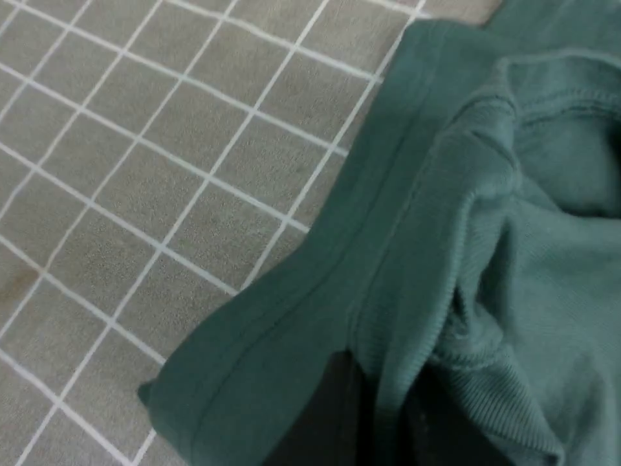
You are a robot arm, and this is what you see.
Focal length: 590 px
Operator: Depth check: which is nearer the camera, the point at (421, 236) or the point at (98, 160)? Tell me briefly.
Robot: It's the point at (421, 236).
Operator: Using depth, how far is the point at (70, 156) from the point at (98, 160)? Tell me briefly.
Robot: About 2 cm, straight-line.
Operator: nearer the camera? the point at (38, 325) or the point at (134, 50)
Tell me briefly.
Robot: The point at (38, 325) is closer to the camera.
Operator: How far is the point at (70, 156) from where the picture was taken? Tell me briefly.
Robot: Approximately 35 cm.
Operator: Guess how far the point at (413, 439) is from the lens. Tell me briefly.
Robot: Estimated at 8 cm.
